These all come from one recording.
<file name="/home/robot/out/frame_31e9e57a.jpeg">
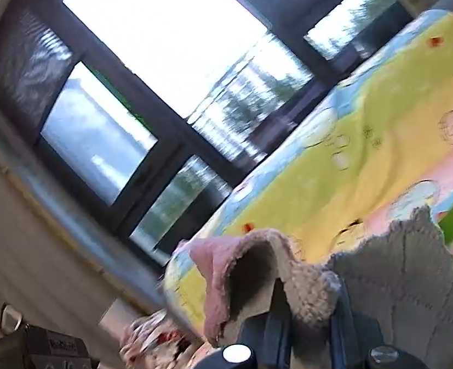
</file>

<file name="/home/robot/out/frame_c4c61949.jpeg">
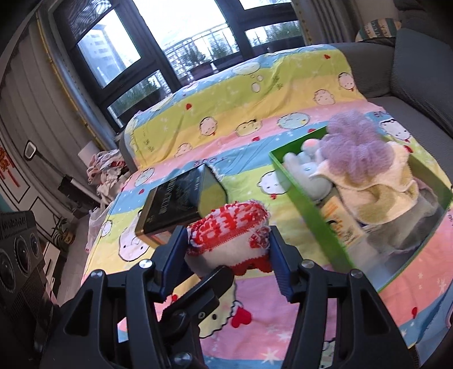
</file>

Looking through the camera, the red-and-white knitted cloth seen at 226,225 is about 0.1 m away.
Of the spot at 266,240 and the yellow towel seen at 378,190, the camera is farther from the yellow towel seen at 378,190.
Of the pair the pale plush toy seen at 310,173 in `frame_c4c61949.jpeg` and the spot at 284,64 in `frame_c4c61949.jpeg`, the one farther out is the spot at 284,64 in `frame_c4c61949.jpeg`.
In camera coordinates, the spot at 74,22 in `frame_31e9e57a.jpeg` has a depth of 1.4 m.
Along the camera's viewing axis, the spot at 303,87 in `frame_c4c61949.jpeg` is 0.5 m out.
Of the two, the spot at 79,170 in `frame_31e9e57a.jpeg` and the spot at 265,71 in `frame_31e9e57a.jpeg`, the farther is the spot at 79,170 in `frame_31e9e57a.jpeg`.
